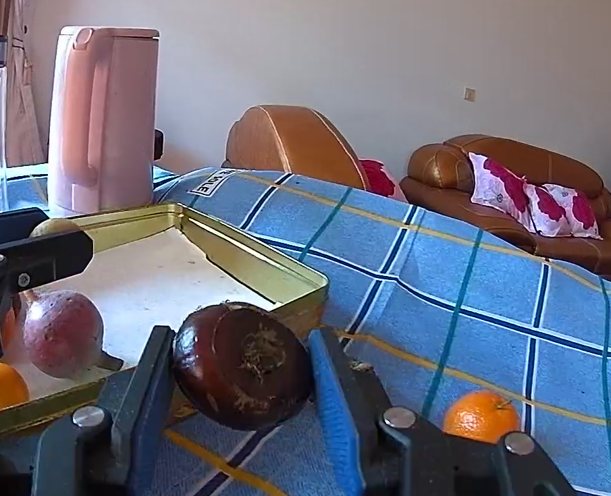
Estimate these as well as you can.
From where this photo was taken, how far away is the dark maroon mangosteen at (x=240, y=364), in m?
Answer:
about 0.10 m
Identify the one closer to the camera: pixel (x=219, y=57) or the blue plaid cloth at (x=539, y=306).
Answer:
the blue plaid cloth at (x=539, y=306)
Tell me the distance between the blue plaid cloth at (x=539, y=306) and the dark maroon mangosteen at (x=240, y=364). Give it in m.
Answer:
about 0.33 m
How far is pixel (x=38, y=336) from where the picture was taken, in m?
Answer:
about 0.18 m
depth of pixel (x=29, y=155)
Give it in m.
Answer:
about 1.92 m
What is the depth value of pixel (x=546, y=178), in m?
Answer:
about 2.64 m
what is distance of pixel (x=187, y=123) to the camera
Give it in m.
Answer:
about 2.37 m
